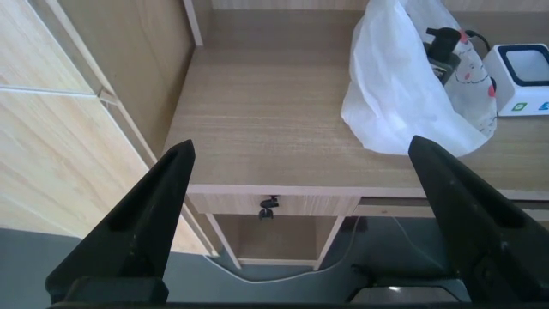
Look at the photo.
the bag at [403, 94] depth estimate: 15.4 in
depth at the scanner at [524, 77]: 17.9 in
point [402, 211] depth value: 20.5 in
